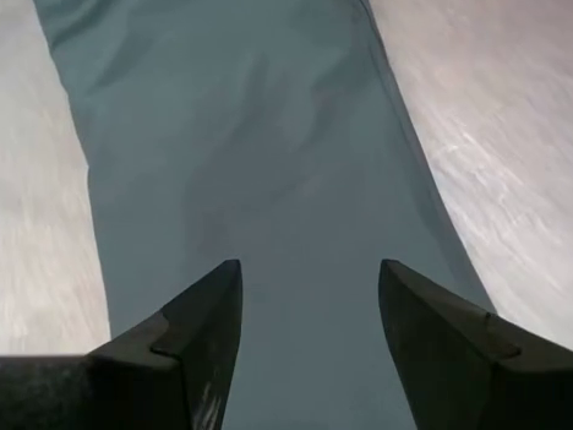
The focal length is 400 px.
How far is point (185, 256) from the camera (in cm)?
28.0
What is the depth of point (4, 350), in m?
0.299
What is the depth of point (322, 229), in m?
0.261
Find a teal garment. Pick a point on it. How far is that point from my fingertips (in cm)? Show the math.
Where the fingertips would meet: at (309, 277), depth ≈ 10.9 cm
Teal garment: at (250, 142), depth ≈ 29.3 cm
Forward = object depth − fingertip depth = 29.3 − 10.9 = 18.4 cm
Right of the fingertips ≈ -2.6 cm
Down from the fingertips ≈ -6.9 cm
Straight-line distance = √(forward² + right² + down²) = √(18.4² + (-2.6)² + (-6.9)²) = 19.8 cm
